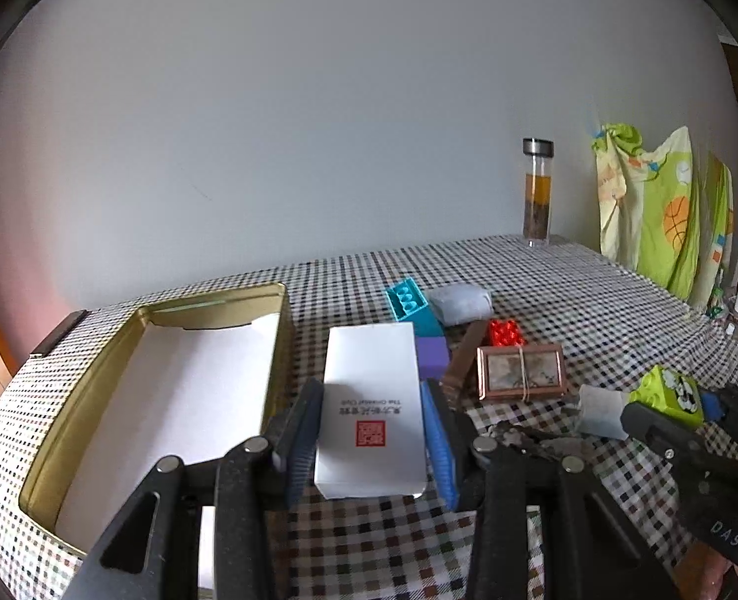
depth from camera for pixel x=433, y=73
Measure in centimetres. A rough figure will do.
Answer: Pixel x=433, y=73 sits about 42 cm away.
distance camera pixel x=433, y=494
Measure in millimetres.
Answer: Somewhere near 147 mm.
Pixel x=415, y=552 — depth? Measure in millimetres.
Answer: 115 mm.
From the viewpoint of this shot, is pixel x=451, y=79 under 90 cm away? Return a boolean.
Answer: true
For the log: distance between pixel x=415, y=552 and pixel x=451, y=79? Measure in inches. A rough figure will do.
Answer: It comes to 25 in.
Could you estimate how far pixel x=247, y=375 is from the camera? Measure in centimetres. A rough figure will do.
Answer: Estimated at 25 cm.
